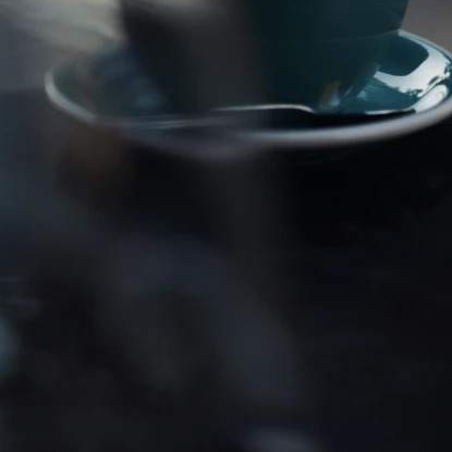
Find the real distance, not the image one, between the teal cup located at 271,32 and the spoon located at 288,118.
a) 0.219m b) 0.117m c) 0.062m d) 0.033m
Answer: d) 0.033m
